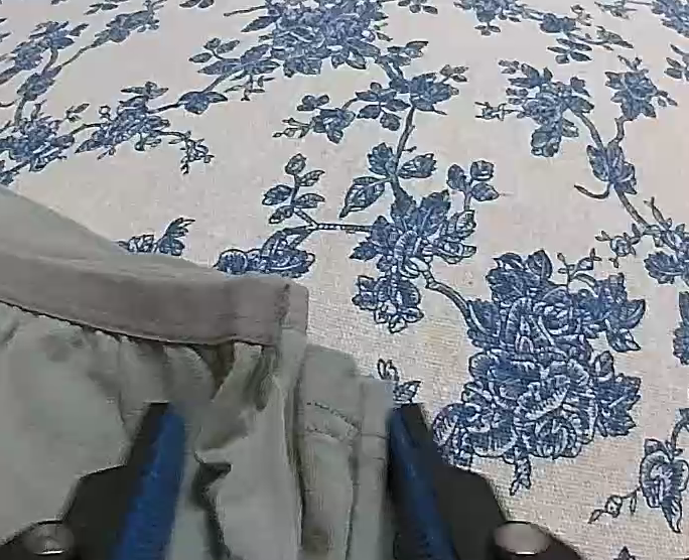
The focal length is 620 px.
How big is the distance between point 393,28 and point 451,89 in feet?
0.188

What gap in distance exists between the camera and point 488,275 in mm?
172

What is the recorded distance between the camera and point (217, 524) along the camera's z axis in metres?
0.111

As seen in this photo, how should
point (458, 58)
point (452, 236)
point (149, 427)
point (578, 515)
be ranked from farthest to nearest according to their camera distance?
point (458, 58) > point (452, 236) > point (578, 515) > point (149, 427)

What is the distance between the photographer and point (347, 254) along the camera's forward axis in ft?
0.583

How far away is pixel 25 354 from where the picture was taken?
137mm

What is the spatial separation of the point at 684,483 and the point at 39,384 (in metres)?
0.155

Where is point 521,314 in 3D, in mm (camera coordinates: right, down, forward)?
(47, 9, 163)

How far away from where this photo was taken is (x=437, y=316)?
0.163m

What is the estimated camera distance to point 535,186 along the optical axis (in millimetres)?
198

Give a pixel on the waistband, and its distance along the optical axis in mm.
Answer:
(88, 274), 141 mm

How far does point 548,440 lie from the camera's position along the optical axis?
138 mm

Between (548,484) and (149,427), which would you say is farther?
(548,484)

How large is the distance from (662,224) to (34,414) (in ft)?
0.622

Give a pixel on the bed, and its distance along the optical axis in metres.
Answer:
(642, 143), 0.217 metres

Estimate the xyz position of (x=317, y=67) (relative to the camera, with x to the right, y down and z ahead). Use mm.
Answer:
(-10, -88, 251)

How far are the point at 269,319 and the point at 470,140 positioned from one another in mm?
113

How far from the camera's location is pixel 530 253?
177 mm

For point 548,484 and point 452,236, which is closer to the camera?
point 548,484
